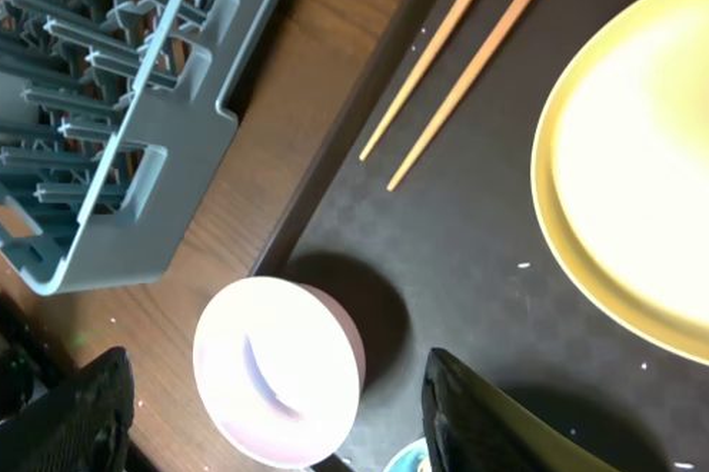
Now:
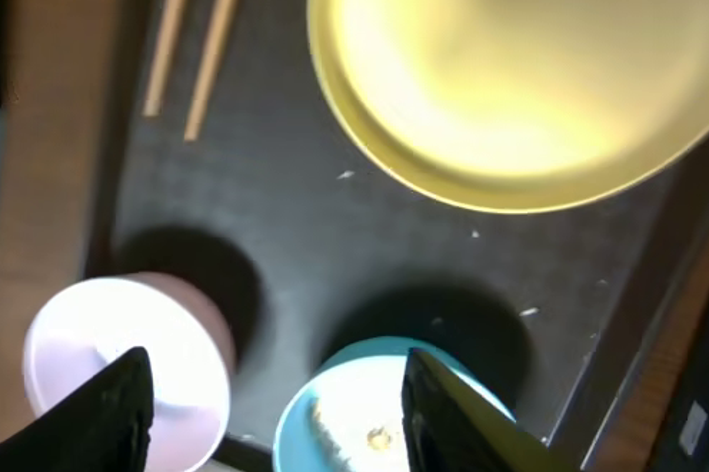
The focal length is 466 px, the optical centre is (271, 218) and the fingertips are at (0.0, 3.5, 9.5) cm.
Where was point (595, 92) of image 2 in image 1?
out of view
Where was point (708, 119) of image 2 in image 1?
out of view
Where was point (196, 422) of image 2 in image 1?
[313, 430]
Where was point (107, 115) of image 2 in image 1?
[326, 148]
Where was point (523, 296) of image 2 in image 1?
[682, 448]
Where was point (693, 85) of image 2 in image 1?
out of view
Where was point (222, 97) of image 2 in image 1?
[431, 160]
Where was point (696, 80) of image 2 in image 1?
out of view
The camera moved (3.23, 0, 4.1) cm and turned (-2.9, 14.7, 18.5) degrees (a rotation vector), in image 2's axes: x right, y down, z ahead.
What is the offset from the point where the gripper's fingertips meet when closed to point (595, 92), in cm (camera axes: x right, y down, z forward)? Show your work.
In image 1: out of view, so can't triangulate
Estimated depth ≈ 21.1 cm
Right of the camera ≈ 14.9 cm
Down from the camera ≈ -5.8 cm
From the fingertips = (right, down, depth) − fingertips = (14.9, -5.8, 21.1) − (0.0, 3.5, 9.5) = (14.9, -9.3, 11.6) cm
Would the fingertips close on that exact spot? no
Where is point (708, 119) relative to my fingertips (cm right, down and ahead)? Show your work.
In image 1: out of view, so can't triangulate
Estimated depth ≈ 19.2 cm
Right of the camera ≈ 18.2 cm
Down from the camera ≈ -4.1 cm
From the fingertips = (right, down, depth) − fingertips = (18.2, -4.1, 19.2) − (0.0, 3.5, 9.5) = (18.2, -7.6, 9.7) cm
Would the fingertips close on that exact spot? no
